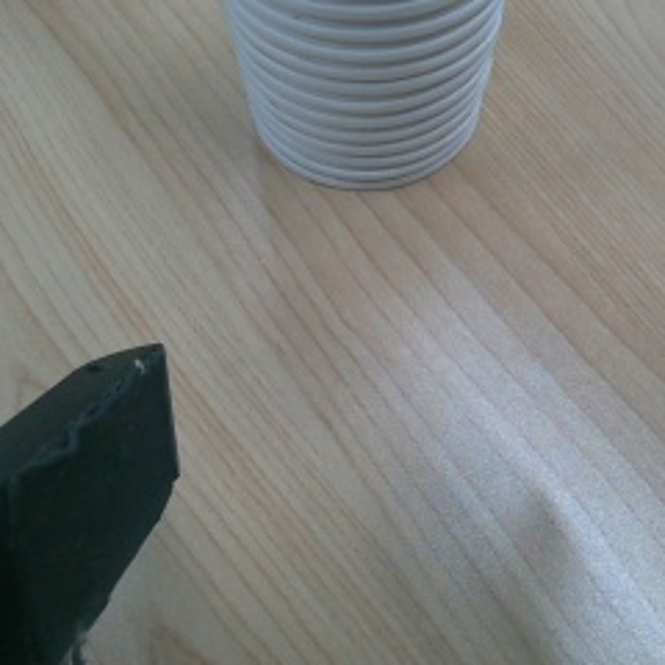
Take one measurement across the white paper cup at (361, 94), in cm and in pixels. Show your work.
True span ≈ 6.5 cm
Edge pixels: (247, 94), (483, 94)
Apparent span = 483 - 247 = 236 px
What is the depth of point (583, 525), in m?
0.14
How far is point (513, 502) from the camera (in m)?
0.14
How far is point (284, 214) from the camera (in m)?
0.17
